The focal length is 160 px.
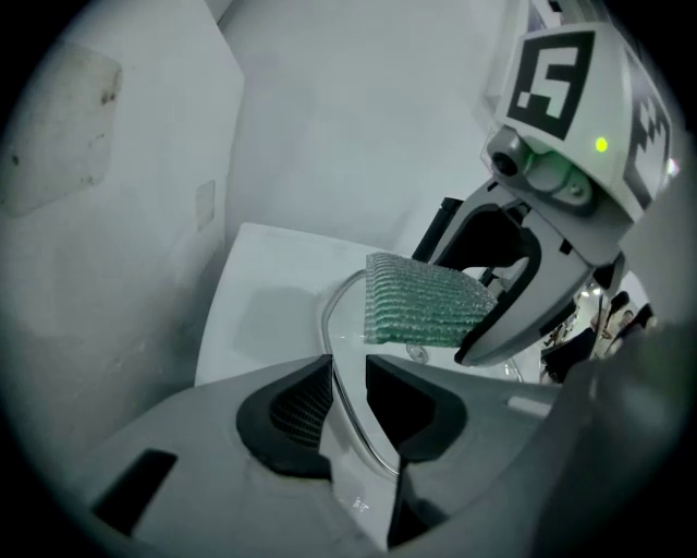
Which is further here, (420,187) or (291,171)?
(420,187)

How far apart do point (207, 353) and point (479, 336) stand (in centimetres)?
18.2

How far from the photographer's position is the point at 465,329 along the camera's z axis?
0.09 meters

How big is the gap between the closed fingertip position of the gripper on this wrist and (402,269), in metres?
0.07

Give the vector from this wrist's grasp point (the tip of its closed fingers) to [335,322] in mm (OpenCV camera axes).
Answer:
(-22, -6, 57)

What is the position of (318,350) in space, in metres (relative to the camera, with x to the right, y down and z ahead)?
(-0.027, 0.064, 0.135)

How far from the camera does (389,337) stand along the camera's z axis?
88mm

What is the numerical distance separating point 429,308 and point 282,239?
0.23 meters

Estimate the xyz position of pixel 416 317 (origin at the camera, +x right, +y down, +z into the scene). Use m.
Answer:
(0.041, 0.025, 0.093)

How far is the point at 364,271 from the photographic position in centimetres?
25.6

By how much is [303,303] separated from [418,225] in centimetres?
37.5

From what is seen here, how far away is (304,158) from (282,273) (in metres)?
0.20

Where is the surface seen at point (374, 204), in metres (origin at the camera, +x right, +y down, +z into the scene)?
(0.054, -0.158, 0.340)

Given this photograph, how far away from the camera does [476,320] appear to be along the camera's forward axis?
0.09m

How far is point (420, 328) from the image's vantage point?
0.293 ft

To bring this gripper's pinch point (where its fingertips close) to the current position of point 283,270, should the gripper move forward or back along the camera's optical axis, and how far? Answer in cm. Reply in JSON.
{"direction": "forward", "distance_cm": 8.5}

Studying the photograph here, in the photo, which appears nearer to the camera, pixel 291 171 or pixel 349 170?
pixel 291 171

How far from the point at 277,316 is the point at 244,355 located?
4.7 centimetres

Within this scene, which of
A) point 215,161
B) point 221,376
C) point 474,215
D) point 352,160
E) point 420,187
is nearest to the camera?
point 221,376

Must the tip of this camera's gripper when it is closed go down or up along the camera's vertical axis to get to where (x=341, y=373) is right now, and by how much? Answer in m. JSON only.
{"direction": "down", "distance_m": 0.027}

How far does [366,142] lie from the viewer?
0.844 ft

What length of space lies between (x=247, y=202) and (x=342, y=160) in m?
0.19

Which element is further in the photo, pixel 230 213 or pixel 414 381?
pixel 230 213

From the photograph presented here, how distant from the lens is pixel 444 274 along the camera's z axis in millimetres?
126

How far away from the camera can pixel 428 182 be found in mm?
348

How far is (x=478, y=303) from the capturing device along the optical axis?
4.14 inches

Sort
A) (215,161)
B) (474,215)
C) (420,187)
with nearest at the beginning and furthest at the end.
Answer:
(474,215), (215,161), (420,187)
